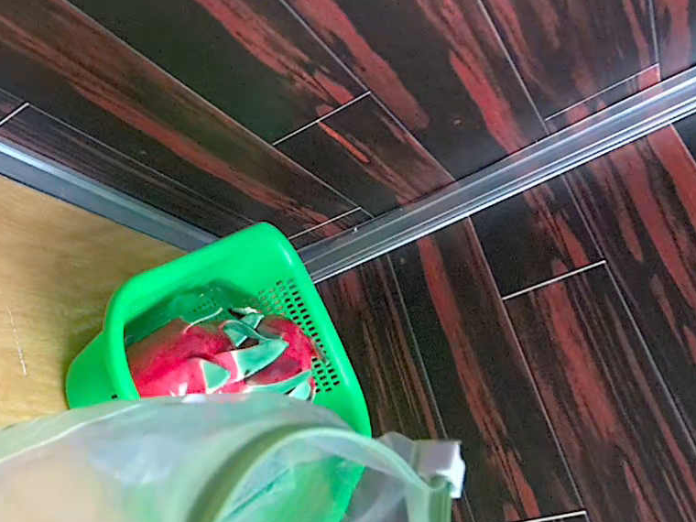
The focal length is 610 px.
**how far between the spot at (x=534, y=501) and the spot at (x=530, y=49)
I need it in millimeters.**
about 450 mm

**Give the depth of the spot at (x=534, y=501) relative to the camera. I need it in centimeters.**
about 77.2 cm

